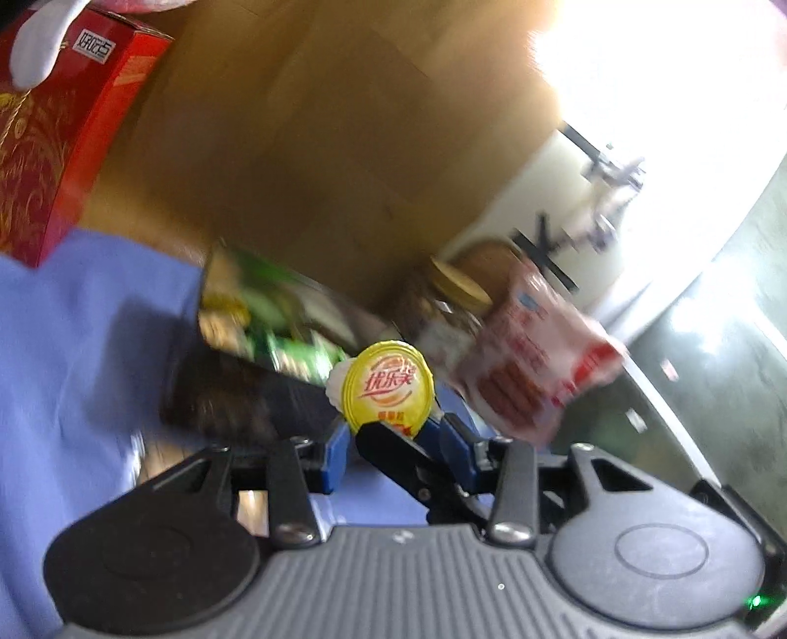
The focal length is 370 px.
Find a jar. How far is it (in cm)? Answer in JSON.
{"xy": [441, 307], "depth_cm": 41.5}
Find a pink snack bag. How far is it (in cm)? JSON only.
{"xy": [536, 353], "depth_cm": 50.3}
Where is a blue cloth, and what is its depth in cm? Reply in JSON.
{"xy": [88, 325], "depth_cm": 18.4}
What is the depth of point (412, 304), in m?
0.433
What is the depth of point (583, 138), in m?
0.411
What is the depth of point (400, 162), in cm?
36.0
